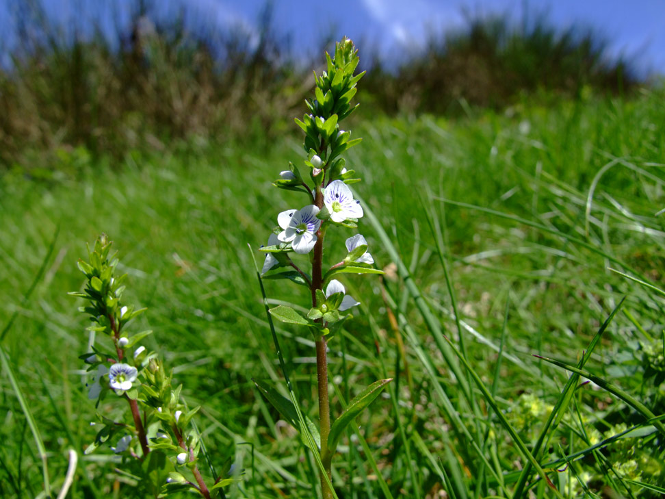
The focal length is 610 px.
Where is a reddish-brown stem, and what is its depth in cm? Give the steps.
Pixel: (131, 401)
Edges: (110, 315), (147, 454)
Size in pixels = √((147 − 110)² + (454 − 315)²) = 144 px
True size ≈ 2.7 cm
Distance from the camera = focal length × true size ÷ size in pixels = 610 × 2.7 ÷ 144 = 11.4 cm
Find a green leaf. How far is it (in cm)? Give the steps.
Pixel: (354, 411)
Edges: (328, 450), (388, 378)
Size in pixels = √((388 − 328)² + (450 − 378)²) = 94 px
True size ≈ 1.6 cm
Distance from the camera = focal length × true size ÷ size in pixels = 610 × 1.6 ÷ 94 = 10.4 cm
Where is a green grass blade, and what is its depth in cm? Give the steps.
Pixel: (419, 299)
Edges: (356, 194), (468, 398)
Size in pixels = √((468 − 356)² + (398 − 194)²) = 233 px
True size ≈ 5.0 cm
Distance from the camera = focal length × true size ÷ size in pixels = 610 × 5.0 ÷ 233 = 13.1 cm
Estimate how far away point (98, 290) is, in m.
0.110
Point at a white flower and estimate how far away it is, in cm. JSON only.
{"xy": [300, 228], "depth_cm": 10.6}
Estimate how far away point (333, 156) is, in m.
0.107
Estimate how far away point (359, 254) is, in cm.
10.6
